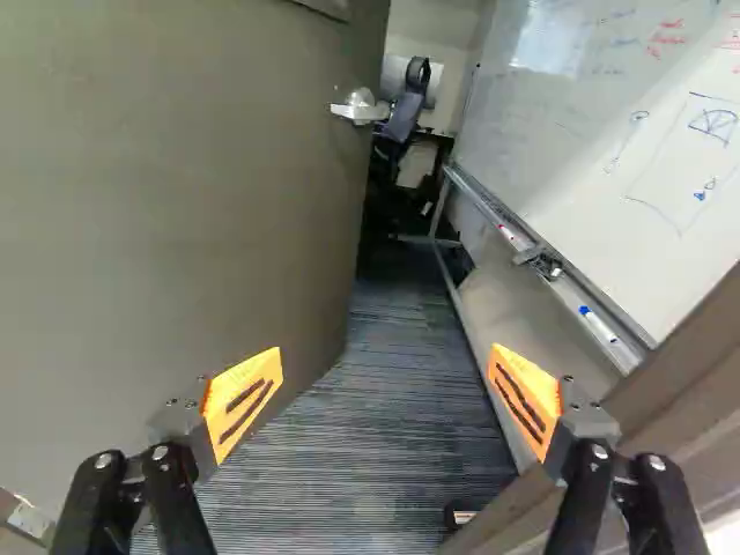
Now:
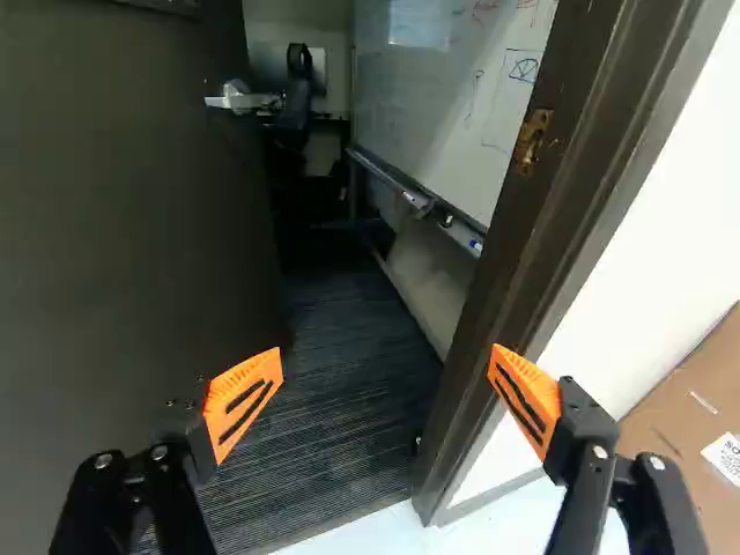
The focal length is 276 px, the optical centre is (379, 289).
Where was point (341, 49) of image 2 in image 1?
[461, 66]
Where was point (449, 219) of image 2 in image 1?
[555, 271]
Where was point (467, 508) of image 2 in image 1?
out of view
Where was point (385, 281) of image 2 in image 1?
[452, 311]
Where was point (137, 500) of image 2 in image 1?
on the gripper
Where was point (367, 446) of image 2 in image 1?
[396, 496]
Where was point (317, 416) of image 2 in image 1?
[351, 442]
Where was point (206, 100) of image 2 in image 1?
[331, 106]
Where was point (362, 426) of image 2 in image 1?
[396, 470]
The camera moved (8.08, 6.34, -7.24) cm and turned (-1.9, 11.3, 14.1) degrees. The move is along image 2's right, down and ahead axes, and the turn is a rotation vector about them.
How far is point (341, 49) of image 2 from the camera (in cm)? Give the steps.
Same point in image 1: (461, 66)
Lens distortion: small
With the camera's turn undone = (461, 66) rotated by (1.9, -11.3, -14.1) degrees = (349, 48)
Disparity in x = 349 - 341 = 8 px, too small to triangulate
Estimated depth ≈ 269.0 cm
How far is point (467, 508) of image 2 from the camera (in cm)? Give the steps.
Same point in image 1: out of view, so can't triangulate
Estimated depth ≈ 75.9 cm
